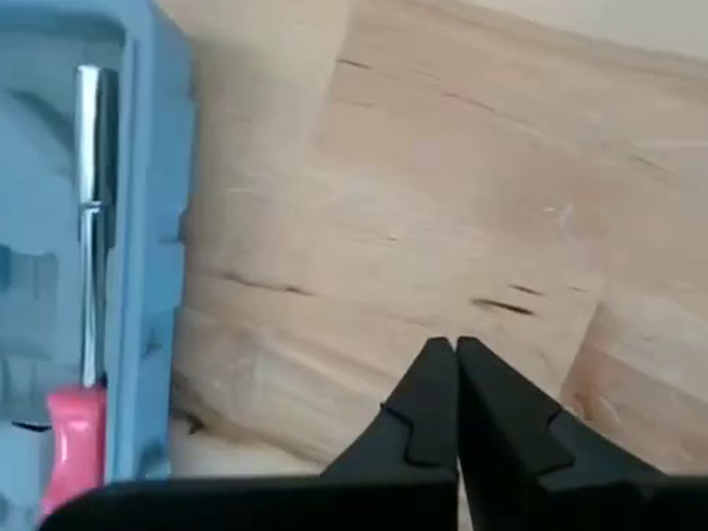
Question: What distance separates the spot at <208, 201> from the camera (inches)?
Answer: about 6.2 in

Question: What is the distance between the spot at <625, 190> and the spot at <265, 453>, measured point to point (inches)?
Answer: about 4.7 in

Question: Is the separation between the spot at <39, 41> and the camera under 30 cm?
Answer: yes

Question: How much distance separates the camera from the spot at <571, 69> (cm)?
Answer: about 12.3 cm

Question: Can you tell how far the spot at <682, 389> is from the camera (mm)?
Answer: about 120 mm

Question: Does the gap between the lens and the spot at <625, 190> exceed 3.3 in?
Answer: yes

